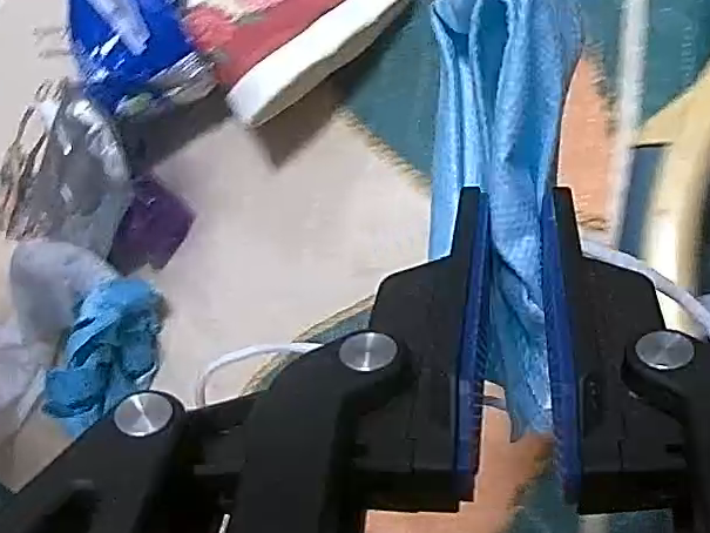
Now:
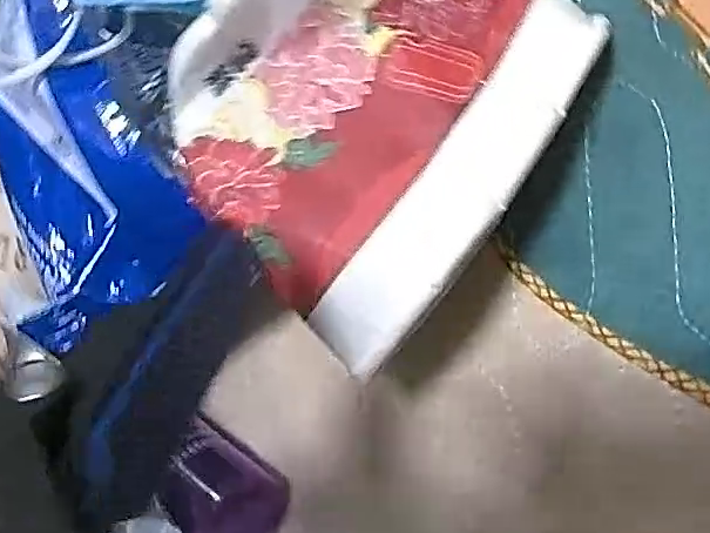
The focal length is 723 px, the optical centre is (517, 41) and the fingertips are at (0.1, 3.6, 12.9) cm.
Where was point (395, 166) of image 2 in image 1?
[285, 30]
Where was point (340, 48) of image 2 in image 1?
out of view
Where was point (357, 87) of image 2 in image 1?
out of view
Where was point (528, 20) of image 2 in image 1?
out of view
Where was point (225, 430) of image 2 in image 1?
[166, 188]
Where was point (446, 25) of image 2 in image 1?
out of view
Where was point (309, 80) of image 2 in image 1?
out of view
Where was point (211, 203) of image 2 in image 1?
[198, 34]
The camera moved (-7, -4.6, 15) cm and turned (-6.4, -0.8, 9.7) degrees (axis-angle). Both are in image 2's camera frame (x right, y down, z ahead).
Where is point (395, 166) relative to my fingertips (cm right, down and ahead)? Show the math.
Match in image 1: (285, 30)
Lens distortion: small
With the camera's turn undone = (285, 30) rotated by (6.4, 0.8, -9.7) degrees = (290, -12)
Disparity in y = -12 − 166 = -178 px
Pixels from centre = -12 − 41 = -53 px
Depth = (focal length × move down − pixels from centre × move ahead) / disparity = (723 × (-4.6) − (-53) × 15) / (-178) = (-3325.8 − (-795)) / (-178) = -2530.8 / (-178) = 14.2 cm
Right of the camera = (x − centre x) × depth / focal length = (395 − 517) × 14.2 / 723 = -2.4 cm
Down from the camera = (y − centre y) × depth / focal length = (166 − 41) × 14.2 / 723 = 2.5 cm
Offset = (right, down, depth) − fingertips = (-2.4, 2.5, 14.2) − (0.1, 3.6, 12.9) = (-2.5, -1.1, 1.3) cm
If I closed now, would that point be between the fingertips? no
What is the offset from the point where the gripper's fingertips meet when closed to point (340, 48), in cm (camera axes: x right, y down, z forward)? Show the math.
Match in image 1: out of view, so can't triangulate
Estimated depth ≈ 15.5 cm
Right of the camera = (x − centre x) × depth / focal length = (340 − 517) × 15.5 / 723 = -3.8 cm
Down from the camera = (y − centre y) × depth / focal length = (48 − 41) × 15.5 / 723 = 0.2 cm
Offset = (right, down, depth) − fingertips = (-3.8, 0.2, 15.5) − (0.1, 3.6, 12.9) = (-3.9, -3.4, 2.6) cm
If I closed now, would that point be between the fingertips? no
